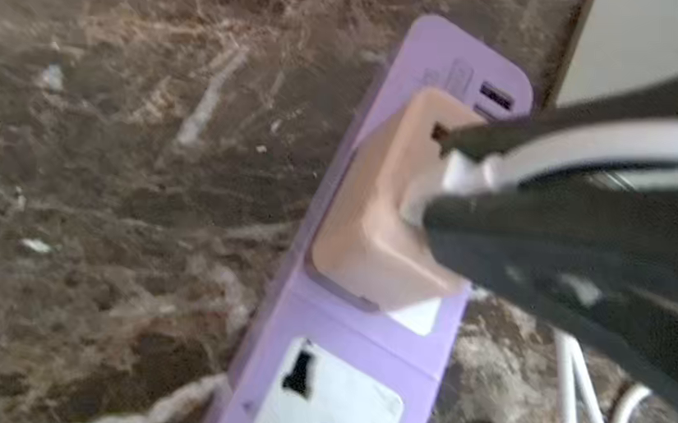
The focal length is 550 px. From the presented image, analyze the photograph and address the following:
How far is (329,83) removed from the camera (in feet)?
0.662

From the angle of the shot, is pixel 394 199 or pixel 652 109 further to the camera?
pixel 394 199

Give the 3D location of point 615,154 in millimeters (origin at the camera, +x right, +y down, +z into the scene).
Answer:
(39, -8, 78)

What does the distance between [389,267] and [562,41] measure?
0.175 m

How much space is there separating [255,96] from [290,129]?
17mm

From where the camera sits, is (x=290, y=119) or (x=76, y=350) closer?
(x=76, y=350)

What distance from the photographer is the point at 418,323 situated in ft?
0.518

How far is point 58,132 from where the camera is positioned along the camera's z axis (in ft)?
0.552

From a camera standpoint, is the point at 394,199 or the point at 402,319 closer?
the point at 394,199

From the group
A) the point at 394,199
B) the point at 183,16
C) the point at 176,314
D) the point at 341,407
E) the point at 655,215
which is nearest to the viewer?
the point at 655,215

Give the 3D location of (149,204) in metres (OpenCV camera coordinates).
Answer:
(-0.059, -0.003, 0.172)

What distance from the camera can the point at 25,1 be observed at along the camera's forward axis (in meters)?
0.173

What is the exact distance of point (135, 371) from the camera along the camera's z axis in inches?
6.36

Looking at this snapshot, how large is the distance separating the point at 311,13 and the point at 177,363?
0.410 ft

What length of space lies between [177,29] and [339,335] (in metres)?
0.113

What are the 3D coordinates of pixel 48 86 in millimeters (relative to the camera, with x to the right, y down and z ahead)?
(-93, -38, 170)

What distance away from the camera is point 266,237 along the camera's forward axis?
182 millimetres

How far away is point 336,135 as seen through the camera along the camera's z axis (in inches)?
7.78

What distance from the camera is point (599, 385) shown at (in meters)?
0.208

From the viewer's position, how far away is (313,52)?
20.3 cm

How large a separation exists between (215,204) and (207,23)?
6.3 centimetres

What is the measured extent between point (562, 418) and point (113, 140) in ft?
0.560

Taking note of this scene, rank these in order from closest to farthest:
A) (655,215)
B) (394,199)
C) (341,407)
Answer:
(655,215)
(394,199)
(341,407)
